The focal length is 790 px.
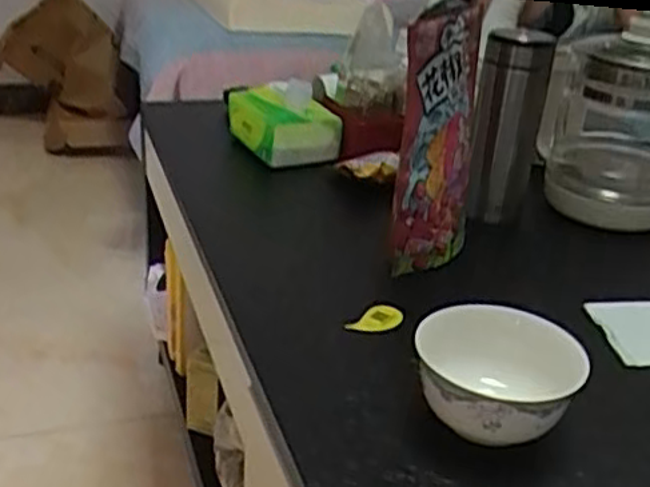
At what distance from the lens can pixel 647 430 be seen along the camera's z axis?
1.828 ft

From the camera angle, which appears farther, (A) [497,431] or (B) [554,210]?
(B) [554,210]

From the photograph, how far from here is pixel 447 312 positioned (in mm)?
590

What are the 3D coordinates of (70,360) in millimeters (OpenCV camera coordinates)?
(-426, 196, 1311)

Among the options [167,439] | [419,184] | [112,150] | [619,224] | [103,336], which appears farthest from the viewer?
[112,150]

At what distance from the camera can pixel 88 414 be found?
47.45 inches

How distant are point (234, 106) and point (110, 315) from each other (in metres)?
0.579

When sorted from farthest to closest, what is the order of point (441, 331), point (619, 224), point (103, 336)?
point (103, 336)
point (619, 224)
point (441, 331)

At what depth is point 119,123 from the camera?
1862 millimetres

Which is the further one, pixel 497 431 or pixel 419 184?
pixel 419 184

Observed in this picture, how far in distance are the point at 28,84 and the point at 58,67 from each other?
114 mm

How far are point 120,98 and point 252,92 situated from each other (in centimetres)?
98.7

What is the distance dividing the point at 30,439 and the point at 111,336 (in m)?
0.242

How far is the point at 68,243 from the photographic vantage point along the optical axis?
1.744 metres

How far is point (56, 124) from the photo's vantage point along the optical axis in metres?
1.995

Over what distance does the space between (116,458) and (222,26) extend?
0.755 meters

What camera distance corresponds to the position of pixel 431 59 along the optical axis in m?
0.575

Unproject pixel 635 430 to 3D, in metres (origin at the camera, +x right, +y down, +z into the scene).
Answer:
(0.219, 0.132, 0.556)

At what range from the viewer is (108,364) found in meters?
1.308

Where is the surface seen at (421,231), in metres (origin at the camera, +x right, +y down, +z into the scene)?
(0.088, -0.011, 0.727)

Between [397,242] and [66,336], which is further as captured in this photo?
[66,336]

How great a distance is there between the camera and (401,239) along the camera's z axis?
0.712 meters

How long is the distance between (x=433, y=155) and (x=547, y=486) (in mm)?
311
